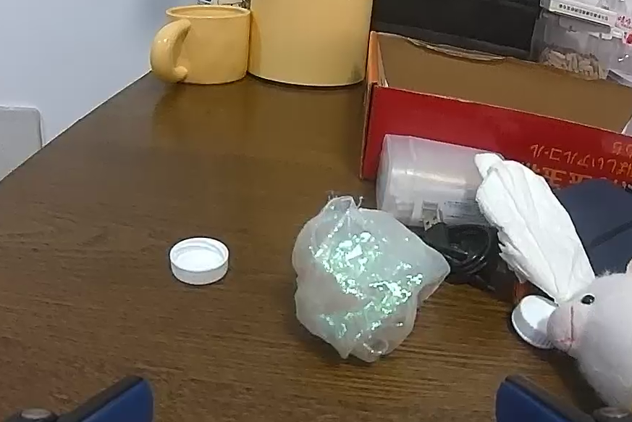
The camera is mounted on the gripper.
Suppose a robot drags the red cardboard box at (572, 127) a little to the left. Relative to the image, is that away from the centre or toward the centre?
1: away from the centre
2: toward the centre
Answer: 2
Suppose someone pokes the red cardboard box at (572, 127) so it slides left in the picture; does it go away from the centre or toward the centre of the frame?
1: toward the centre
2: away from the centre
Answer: 1
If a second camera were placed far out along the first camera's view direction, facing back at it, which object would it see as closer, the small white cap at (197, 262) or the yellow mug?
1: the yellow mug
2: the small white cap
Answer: 1
